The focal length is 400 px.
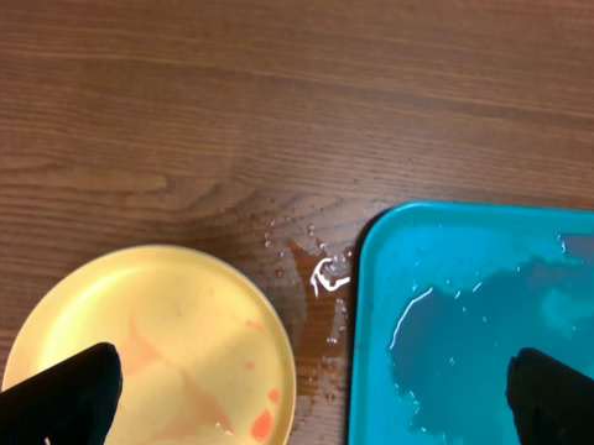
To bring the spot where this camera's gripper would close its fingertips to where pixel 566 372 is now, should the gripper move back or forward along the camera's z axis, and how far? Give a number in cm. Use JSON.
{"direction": "back", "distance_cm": 1.9}

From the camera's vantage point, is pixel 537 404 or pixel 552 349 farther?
pixel 552 349

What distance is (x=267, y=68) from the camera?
315 millimetres

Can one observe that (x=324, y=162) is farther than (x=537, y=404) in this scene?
Yes

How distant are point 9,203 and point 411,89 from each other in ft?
1.031

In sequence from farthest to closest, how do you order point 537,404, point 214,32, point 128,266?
1. point 214,32
2. point 128,266
3. point 537,404

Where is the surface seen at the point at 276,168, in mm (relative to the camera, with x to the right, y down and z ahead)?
(-15, -41, 308)

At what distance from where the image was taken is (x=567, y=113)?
319 millimetres

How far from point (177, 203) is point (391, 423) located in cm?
22.7

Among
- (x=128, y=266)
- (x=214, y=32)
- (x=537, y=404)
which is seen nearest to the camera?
(x=537, y=404)

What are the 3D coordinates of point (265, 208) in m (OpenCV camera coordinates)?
(-0.023, -0.011, 0.305)

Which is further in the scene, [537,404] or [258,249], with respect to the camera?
[258,249]

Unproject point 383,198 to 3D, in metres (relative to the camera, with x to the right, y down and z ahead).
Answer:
(0.067, -0.019, 0.308)

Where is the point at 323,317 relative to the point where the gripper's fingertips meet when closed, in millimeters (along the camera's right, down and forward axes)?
(16, 36, 204)

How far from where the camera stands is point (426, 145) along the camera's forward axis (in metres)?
0.313

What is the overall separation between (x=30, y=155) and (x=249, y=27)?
0.623 feet

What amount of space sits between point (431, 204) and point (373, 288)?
0.076 metres

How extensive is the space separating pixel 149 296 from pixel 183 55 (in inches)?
7.23

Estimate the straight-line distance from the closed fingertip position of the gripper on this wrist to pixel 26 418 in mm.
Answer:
56

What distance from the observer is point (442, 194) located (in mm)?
310

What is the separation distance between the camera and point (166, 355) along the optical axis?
0.287m

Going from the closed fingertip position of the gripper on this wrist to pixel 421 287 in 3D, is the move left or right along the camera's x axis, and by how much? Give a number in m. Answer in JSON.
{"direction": "right", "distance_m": 0.091}

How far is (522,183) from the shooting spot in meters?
0.313

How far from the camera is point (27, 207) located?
30.0 cm

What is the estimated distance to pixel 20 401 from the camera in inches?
2.66

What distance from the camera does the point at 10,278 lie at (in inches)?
11.60

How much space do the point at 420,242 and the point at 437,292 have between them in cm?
4.0
